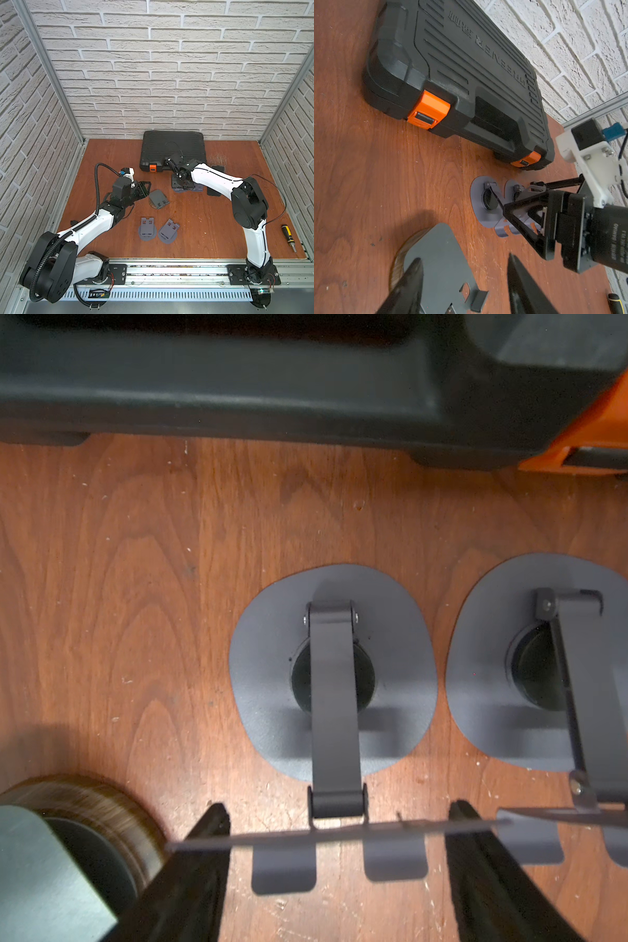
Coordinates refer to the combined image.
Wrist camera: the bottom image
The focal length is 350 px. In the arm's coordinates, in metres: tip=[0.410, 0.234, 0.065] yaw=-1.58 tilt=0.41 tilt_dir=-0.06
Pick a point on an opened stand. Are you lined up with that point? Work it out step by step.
Opened stand: pixel (269, 662)
Where the gripper would land: (342, 798)
Offset right in the image: about -0.029 m
Offset up in the image: about 0.032 m
Image right, in the arm's axes = (cos(yaw), sin(yaw)) = (cos(-1.58), sin(-1.58)) = (-0.009, -1.000)
Image up, in the arm's axes = (-sin(yaw), cos(yaw)) = (1.000, -0.009)
Move = offset right * image right + offset up * image up = -0.029 * (-0.009, -1.000) + 0.032 * (1.000, -0.009) = (0.032, 0.029) m
Target = tip + move = (0.410, 0.234) + (0.032, 0.029) = (0.442, 0.263) m
Length of the move = sqrt(0.032^2 + 0.029^2) = 0.043 m
Lined up (within 0.02 m)? 0.043 >= 0.02, so no
